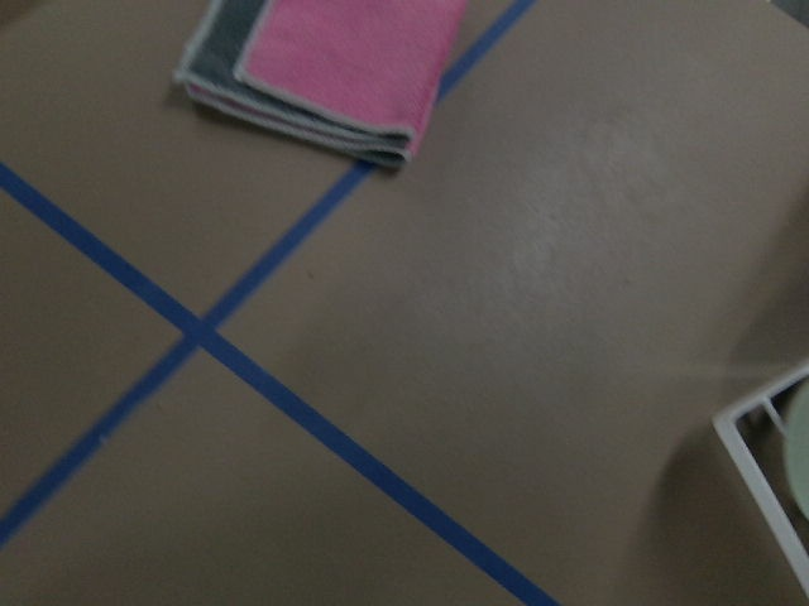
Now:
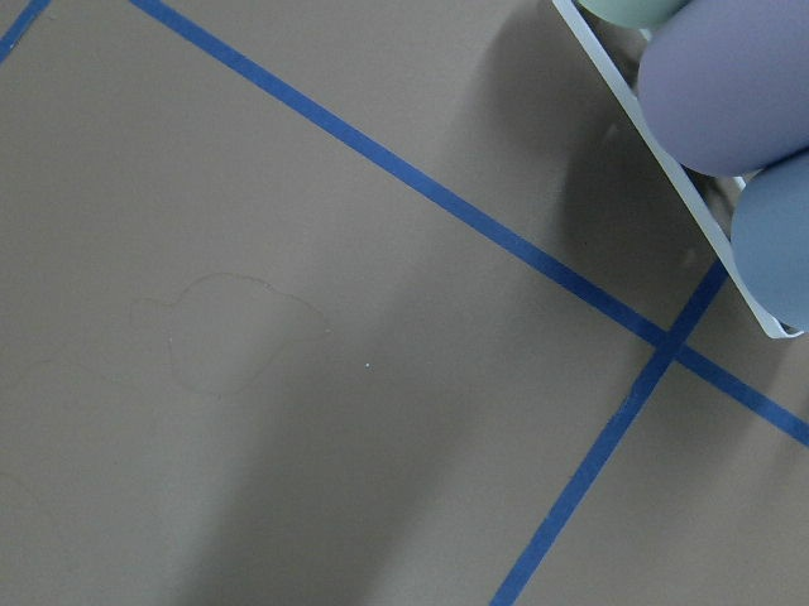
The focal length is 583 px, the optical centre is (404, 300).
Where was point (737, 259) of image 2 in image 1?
out of view
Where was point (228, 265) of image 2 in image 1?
out of view
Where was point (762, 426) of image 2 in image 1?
out of view
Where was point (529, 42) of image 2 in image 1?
[704, 485]
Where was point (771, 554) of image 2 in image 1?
out of view
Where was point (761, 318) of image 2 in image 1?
out of view
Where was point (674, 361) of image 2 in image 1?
out of view
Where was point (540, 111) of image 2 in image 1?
[719, 568]
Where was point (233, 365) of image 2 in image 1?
out of view
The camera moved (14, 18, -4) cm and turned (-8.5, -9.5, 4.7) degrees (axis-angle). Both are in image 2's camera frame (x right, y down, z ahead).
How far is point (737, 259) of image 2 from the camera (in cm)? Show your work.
Same point in image 1: out of view, so can't triangulate
Depth ~ 24.6 cm
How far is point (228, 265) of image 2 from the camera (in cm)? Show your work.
Same point in image 1: out of view, so can't triangulate
Depth ~ 31.6 cm
